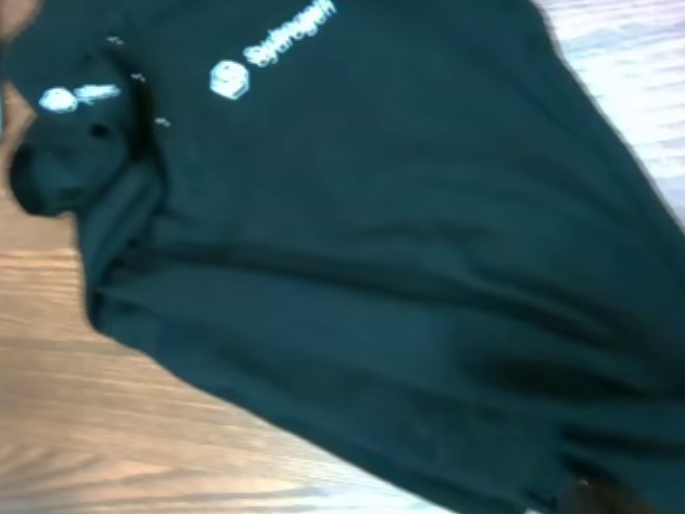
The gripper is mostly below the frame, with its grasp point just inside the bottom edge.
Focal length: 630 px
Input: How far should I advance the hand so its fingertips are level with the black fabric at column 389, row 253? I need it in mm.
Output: 294 millimetres
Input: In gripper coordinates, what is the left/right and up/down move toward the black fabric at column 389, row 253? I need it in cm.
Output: 7.8 centimetres to the right and 7.6 centimetres down
